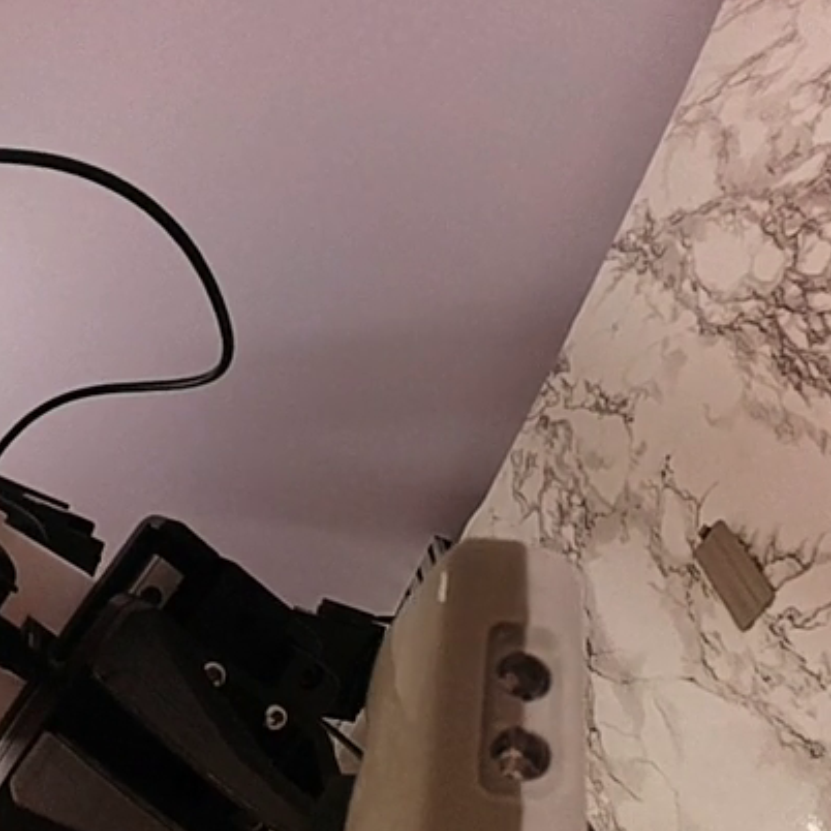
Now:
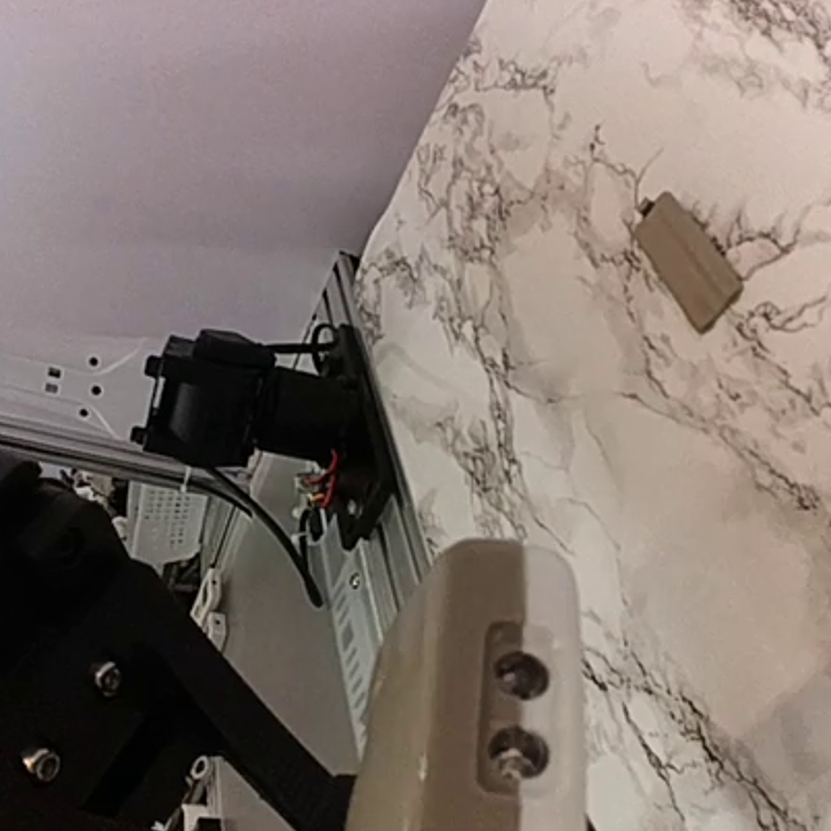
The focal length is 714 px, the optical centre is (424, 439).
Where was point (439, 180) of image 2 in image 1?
[531, 485]
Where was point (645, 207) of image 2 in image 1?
[704, 532]
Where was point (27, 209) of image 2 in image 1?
[159, 467]
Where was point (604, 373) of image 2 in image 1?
[669, 661]
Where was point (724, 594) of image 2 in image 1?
[756, 823]
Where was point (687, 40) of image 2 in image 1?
[738, 387]
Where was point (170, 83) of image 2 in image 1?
[298, 375]
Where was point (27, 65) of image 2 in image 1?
[173, 340]
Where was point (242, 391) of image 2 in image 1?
[356, 659]
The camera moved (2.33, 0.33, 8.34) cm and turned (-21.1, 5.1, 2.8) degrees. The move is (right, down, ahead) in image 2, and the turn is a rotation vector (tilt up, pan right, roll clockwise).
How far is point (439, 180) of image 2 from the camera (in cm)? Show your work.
In image 1: (531, 485)
Lens distortion: too large to triangulate
Depth by eye ≈ 47.7 cm
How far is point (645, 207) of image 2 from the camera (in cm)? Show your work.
In image 1: (704, 532)
Lens distortion: too large to triangulate
Depth by eye ≈ 25.4 cm
